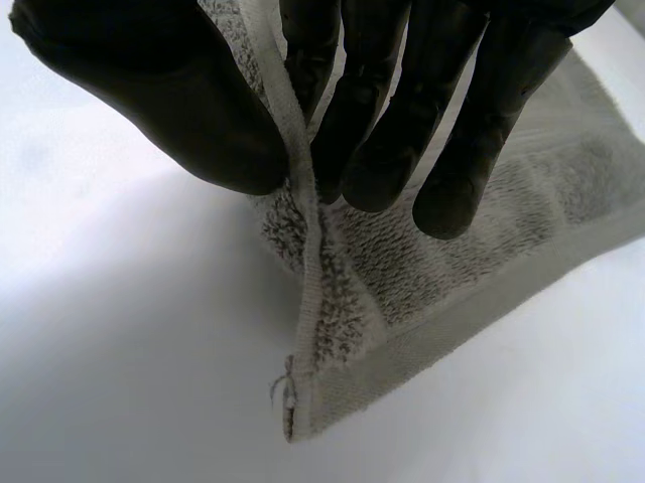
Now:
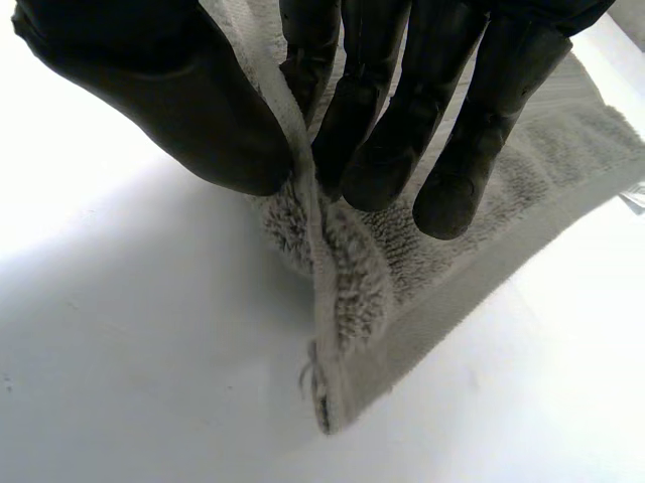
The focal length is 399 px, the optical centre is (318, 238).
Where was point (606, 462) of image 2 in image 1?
out of view
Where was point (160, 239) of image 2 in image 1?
[160, 321]
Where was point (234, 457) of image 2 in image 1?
out of view
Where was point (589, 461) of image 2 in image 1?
out of view
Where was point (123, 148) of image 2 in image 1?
[129, 224]
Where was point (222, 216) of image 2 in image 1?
[222, 294]
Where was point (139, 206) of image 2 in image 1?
[141, 286]
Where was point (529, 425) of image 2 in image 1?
out of view
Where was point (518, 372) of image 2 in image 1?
[525, 457]
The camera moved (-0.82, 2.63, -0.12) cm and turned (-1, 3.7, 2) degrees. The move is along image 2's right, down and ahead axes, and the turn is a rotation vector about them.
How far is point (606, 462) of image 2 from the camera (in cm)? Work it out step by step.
In image 1: out of view, so can't triangulate
Depth by eye ≈ 16.5 cm
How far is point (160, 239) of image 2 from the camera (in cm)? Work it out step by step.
In image 1: (160, 321)
Lens distortion: small
Without the rotation = (160, 321) rotated by (1, -3.7, -2) degrees = (133, 322)
Disparity in y = 322 − 239 = 83 px
Pixels from centre = 322 − 238 = 84 px
Depth = (focal length × move down − pixels from centre × move ahead) ÷ disparity = (399 × 2.63 − 84 × (-0.12)) ÷ 83 = (1049.37 − (-10.08)) ÷ 83 = 1059.45 ÷ 83 = 12.8 cm
